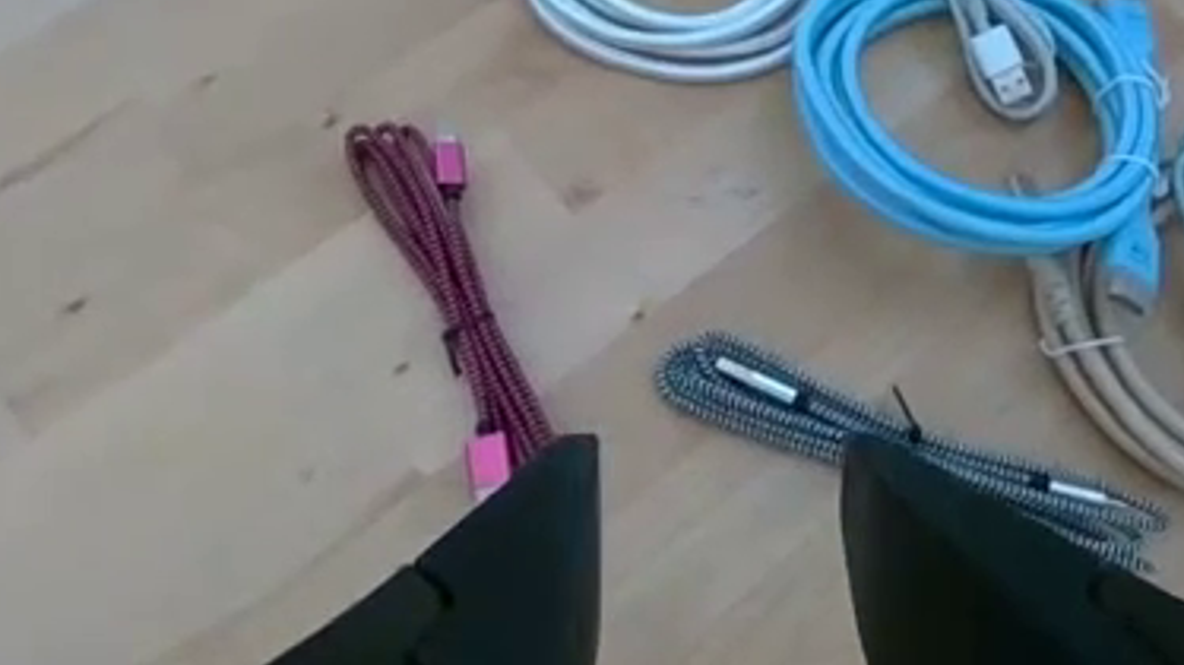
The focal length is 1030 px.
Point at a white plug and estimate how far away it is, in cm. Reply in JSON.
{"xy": [998, 55], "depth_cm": 38.5}
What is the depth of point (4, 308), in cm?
35.8
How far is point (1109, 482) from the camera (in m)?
0.35
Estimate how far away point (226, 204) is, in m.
0.37
